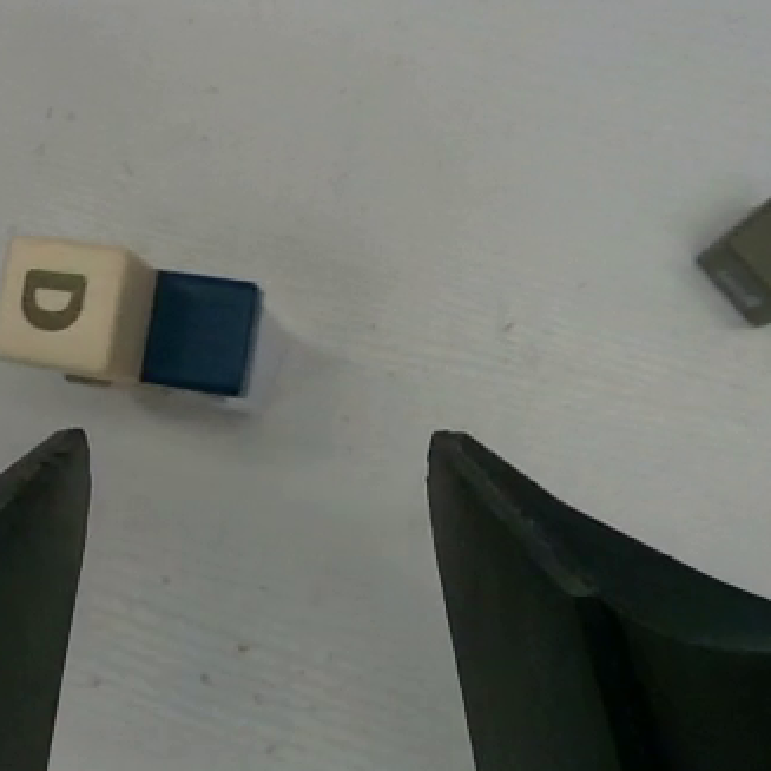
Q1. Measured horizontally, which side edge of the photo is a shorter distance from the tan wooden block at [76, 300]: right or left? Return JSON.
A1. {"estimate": "left"}

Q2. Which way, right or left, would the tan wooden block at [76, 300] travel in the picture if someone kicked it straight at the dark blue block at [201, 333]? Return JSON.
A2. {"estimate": "right"}

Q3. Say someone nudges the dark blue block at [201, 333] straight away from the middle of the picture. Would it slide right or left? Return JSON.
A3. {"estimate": "left"}

